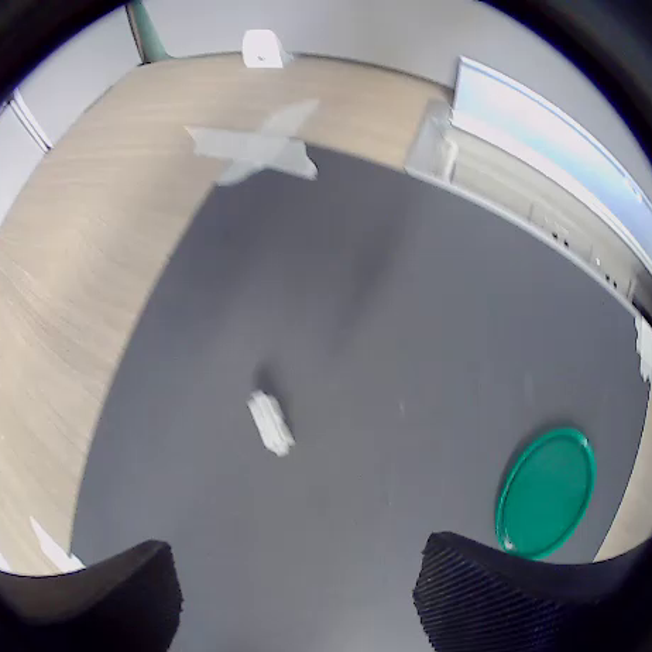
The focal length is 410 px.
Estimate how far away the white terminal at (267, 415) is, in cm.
20.2
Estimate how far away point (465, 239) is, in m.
0.222
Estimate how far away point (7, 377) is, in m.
0.238
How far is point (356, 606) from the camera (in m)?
0.180
